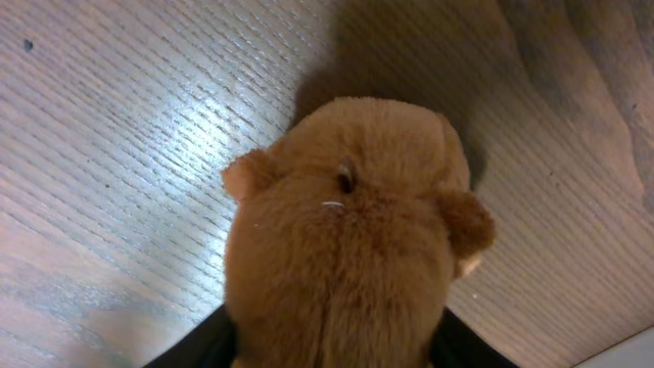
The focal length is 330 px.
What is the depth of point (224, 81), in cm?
12.1
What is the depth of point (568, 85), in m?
0.12
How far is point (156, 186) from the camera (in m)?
0.14
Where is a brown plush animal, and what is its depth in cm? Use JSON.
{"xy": [362, 228], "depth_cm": 7.0}
